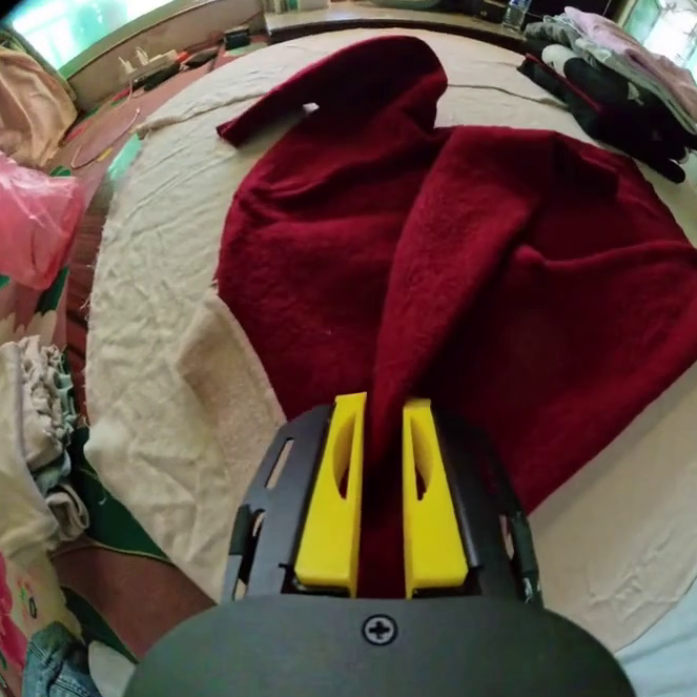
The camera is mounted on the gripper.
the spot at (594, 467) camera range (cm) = 18.9
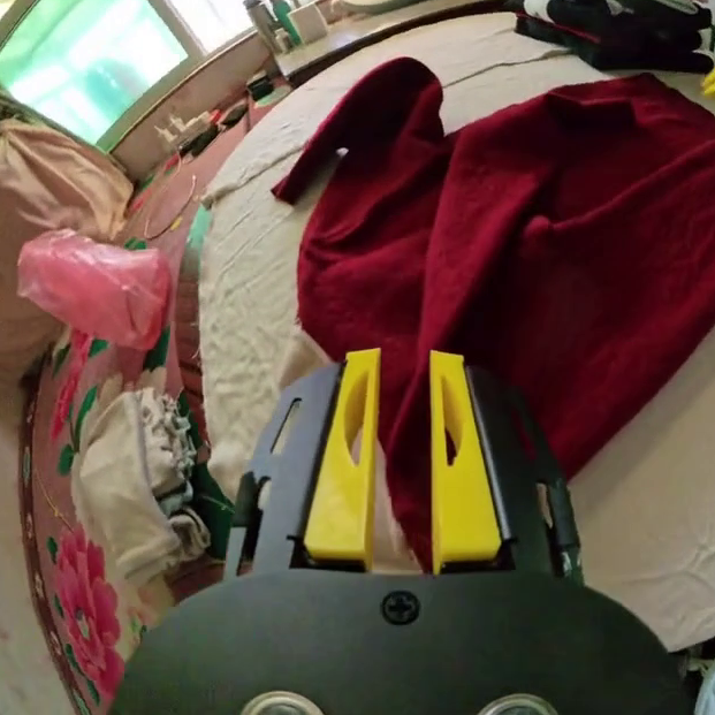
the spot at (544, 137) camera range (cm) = 29.3
